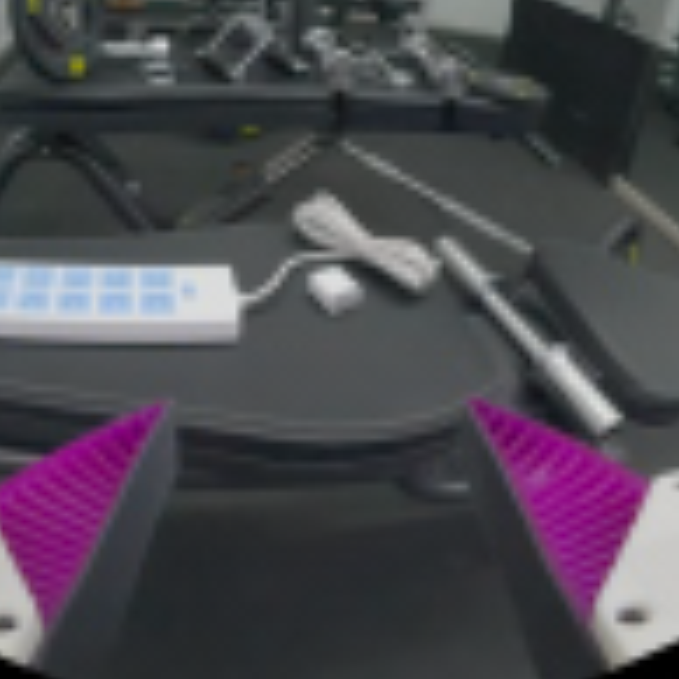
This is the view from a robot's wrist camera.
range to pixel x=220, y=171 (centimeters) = 207
